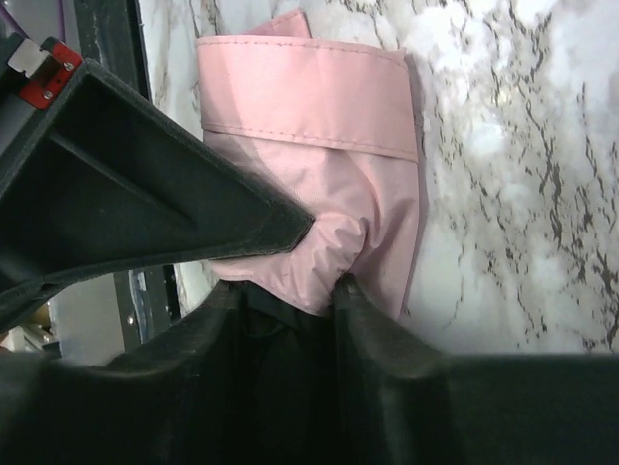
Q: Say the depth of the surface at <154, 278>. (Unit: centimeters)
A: 32.3
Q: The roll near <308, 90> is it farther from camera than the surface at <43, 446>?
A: Yes.
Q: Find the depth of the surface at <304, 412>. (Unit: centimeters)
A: 12.0
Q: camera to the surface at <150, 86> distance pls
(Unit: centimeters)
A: 28.8
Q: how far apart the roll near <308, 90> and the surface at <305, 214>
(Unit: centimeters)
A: 4.0
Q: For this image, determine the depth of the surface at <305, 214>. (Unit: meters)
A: 0.131
